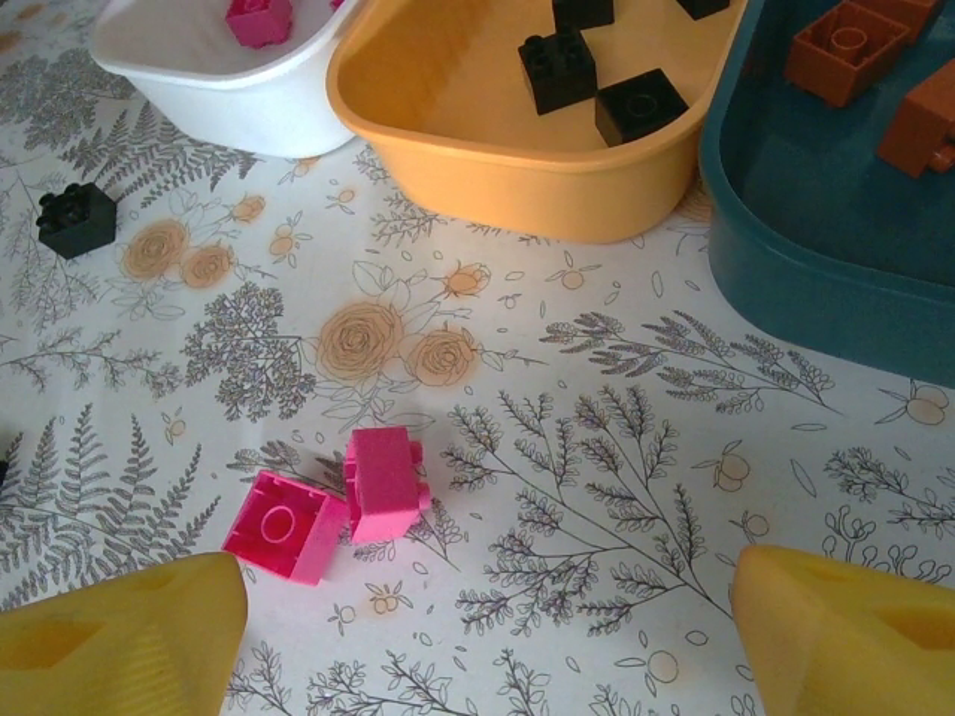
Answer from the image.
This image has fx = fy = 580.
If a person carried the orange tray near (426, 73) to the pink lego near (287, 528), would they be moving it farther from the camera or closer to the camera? closer
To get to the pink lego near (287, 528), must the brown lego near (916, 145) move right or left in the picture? left
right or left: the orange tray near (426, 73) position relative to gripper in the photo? left
